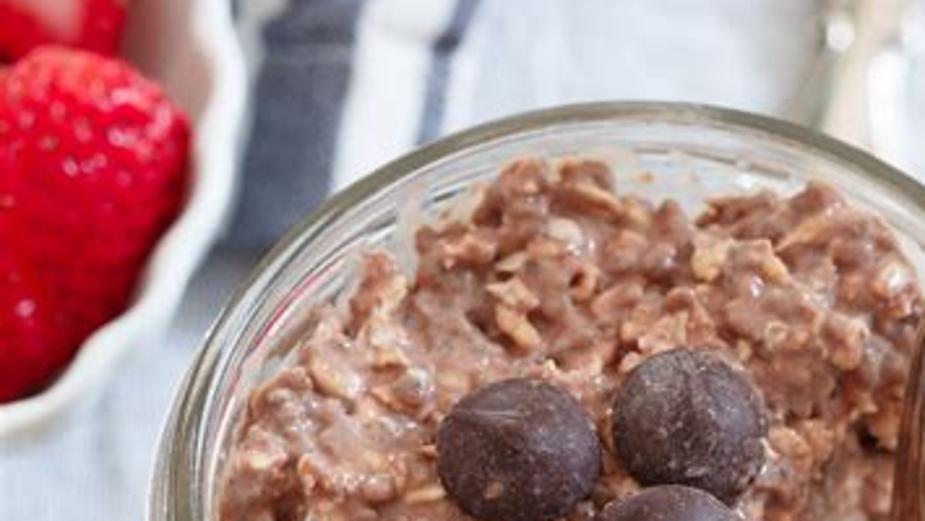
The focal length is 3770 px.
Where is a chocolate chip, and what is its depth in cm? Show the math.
Position in the image: (517, 454)
Opposite edges: (439, 459), (597, 449)
Size in pixels = sqrt((597 - 439)^2 + (459 - 449)^2) = 158 px
Actual size ≈ 1.6 cm
Distance = focal length * actual size / size in pixels = 3770 * 1.6 / 158 = 38.2 cm
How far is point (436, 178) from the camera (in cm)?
40.7
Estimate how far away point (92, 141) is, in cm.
44.7
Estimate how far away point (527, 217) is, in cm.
39.9
